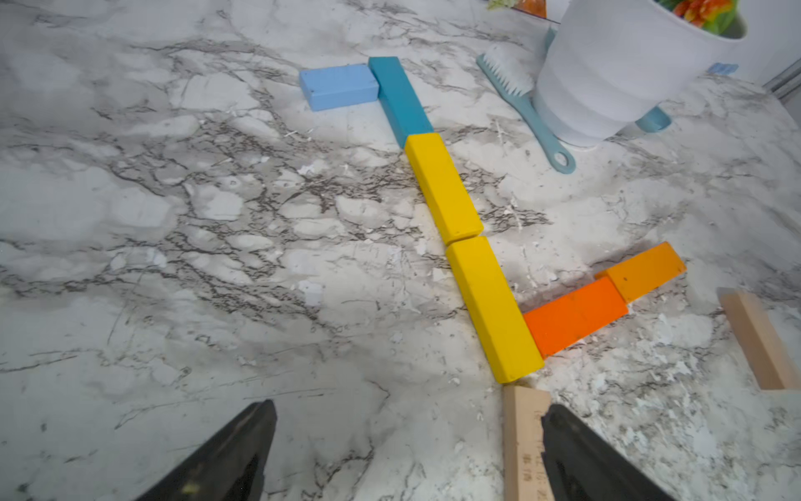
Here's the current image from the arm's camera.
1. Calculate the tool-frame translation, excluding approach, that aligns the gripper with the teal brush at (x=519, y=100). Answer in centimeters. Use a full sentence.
It's 12.4 centimetres to the right and 9.0 centimetres up in the gripper's frame.
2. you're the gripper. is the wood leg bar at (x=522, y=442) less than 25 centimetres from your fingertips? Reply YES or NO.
YES.
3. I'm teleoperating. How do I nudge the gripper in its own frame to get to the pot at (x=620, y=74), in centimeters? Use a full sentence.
You'd move 17.1 centimetres to the right, 10.7 centimetres up and 19.7 centimetres forward.
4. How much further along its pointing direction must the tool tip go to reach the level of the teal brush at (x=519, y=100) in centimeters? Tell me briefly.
I'd say 27.7 centimetres.
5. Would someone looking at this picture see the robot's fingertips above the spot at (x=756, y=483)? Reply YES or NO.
YES.
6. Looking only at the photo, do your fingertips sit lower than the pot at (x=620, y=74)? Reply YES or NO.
YES.
